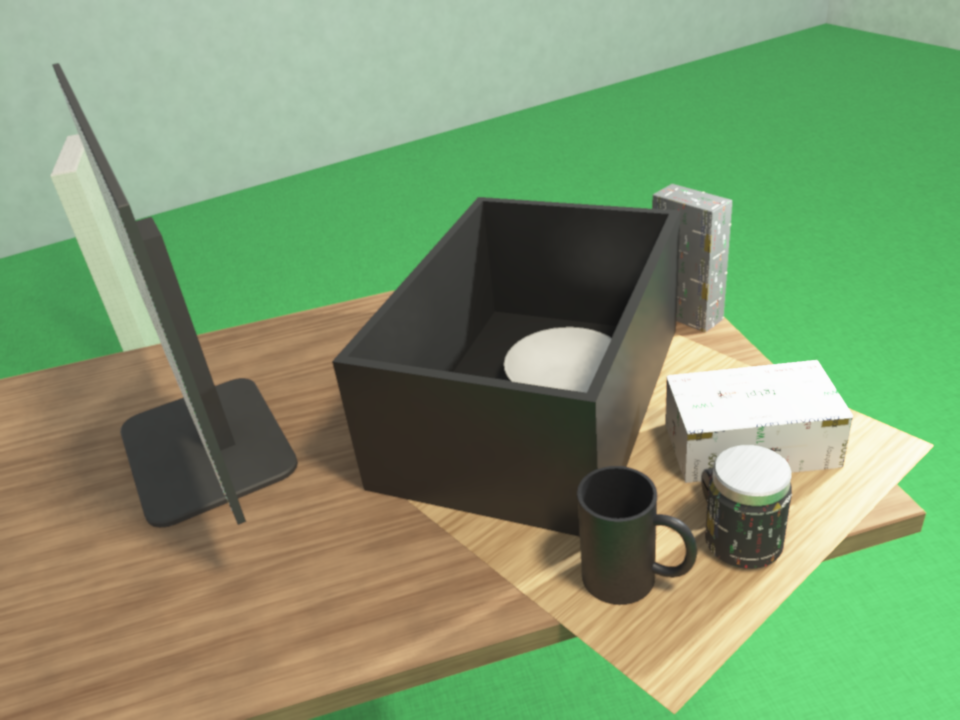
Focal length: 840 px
The estimated depth of the jar at x=748, y=506 from the camera is 715 mm.
From the viewpoint of this photo, the monitor at x=169, y=427 is 1011 mm away.
In this image, the surface at x=427, y=232 is behind the box at x=699, y=253 by roughly 2017 mm.
The distance between the lens and the surface at x=748, y=551 is 740 mm.
